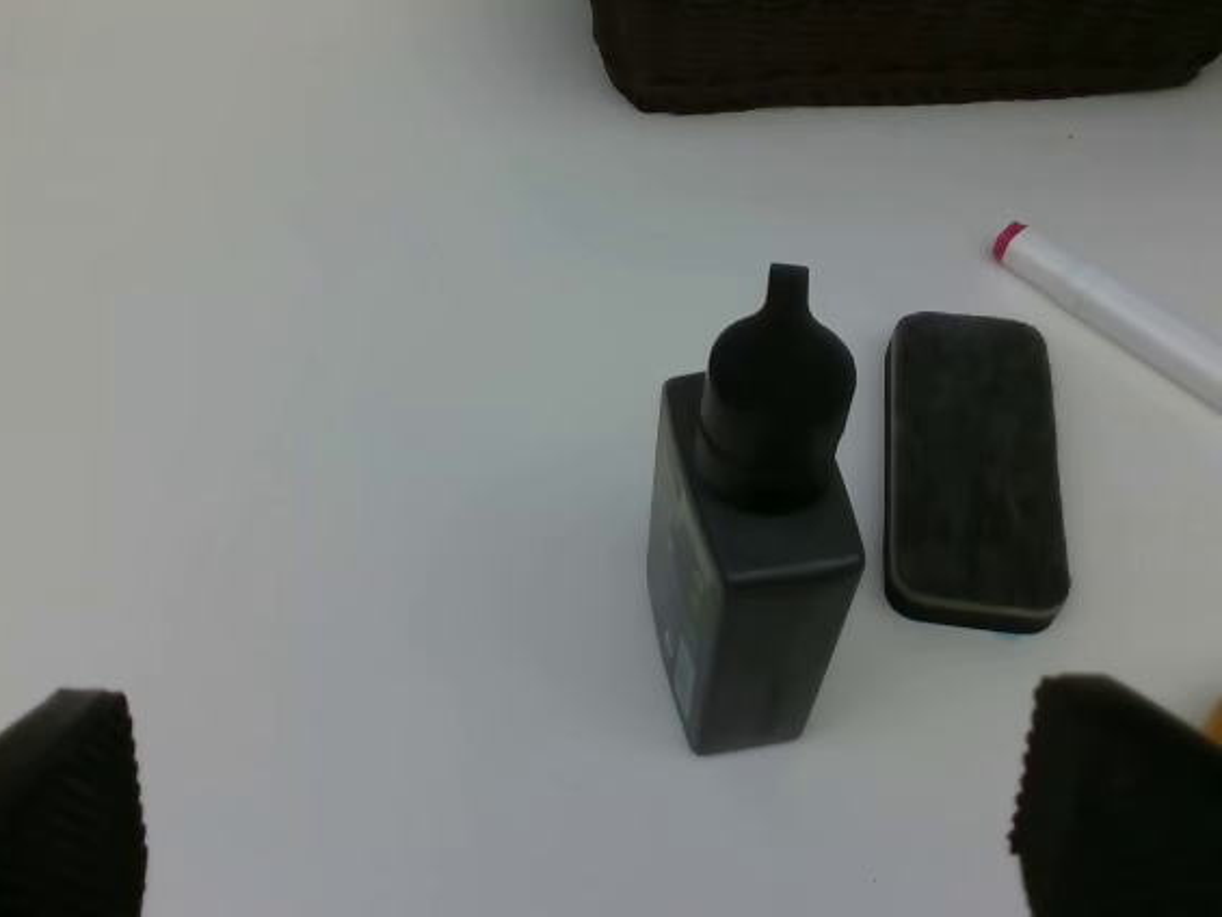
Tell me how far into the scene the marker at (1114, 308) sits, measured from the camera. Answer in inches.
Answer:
Its depth is about 17.9 inches.
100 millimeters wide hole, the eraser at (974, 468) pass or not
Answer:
Yes.
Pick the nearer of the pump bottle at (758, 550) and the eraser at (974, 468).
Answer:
I'd say the pump bottle.
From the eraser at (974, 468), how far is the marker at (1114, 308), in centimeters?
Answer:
They're about 9.5 centimeters apart.
